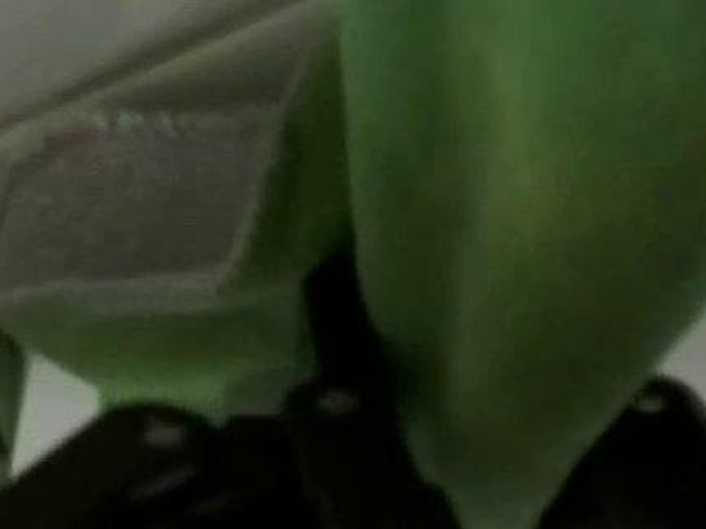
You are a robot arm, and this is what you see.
the surface at (326, 390) depth (from camera): 13 cm
distance camera to the surface at (58, 63): 17 cm
the surface at (207, 167) → the surface at (483, 399) length: 6 cm
